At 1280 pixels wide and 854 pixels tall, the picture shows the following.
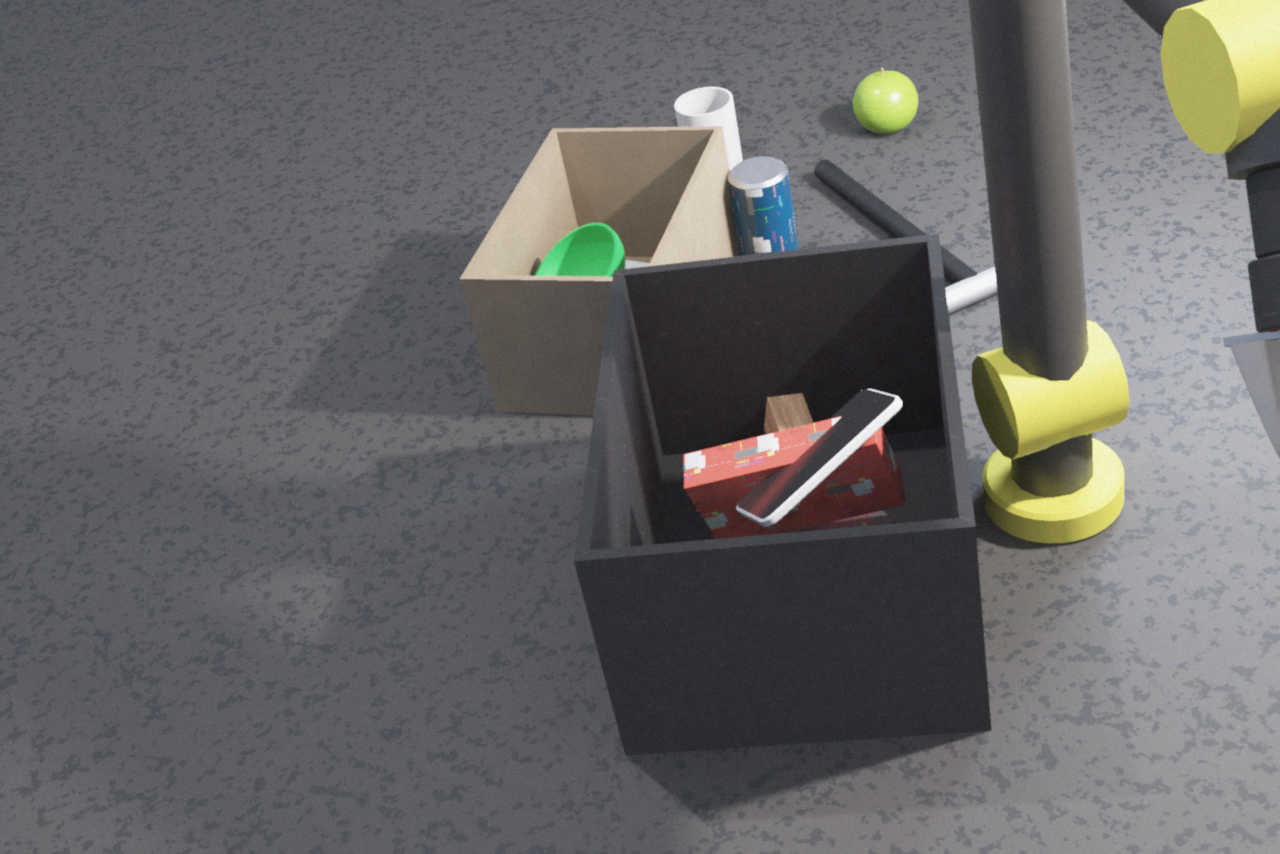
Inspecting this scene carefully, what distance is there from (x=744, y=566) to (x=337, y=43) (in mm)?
1633

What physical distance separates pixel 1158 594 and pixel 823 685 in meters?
0.32

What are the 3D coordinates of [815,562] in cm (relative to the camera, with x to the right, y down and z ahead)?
(13.1, 10.1, 133.3)

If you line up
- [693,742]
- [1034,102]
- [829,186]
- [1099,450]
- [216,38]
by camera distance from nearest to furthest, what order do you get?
[1034,102], [693,742], [1099,450], [829,186], [216,38]

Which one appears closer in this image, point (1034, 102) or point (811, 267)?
point (1034, 102)

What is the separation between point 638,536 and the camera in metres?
1.59

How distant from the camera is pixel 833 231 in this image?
2.06 m

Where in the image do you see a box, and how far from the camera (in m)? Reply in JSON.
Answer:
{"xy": [769, 454], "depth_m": 1.494}

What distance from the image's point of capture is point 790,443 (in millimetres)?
1492

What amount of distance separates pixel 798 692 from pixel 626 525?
217 mm

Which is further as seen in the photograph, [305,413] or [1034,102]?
[305,413]

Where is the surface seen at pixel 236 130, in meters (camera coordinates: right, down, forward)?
(-0.575, -0.422, 2.541)

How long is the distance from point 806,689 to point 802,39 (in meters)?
1.28

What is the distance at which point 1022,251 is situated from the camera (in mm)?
1447

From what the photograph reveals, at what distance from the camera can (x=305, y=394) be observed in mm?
1983

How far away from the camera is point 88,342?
215.2 centimetres

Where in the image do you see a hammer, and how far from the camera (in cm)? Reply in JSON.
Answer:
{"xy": [899, 226], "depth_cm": 199.9}

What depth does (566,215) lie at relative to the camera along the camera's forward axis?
204.4 cm

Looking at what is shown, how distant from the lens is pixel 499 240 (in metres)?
1.86
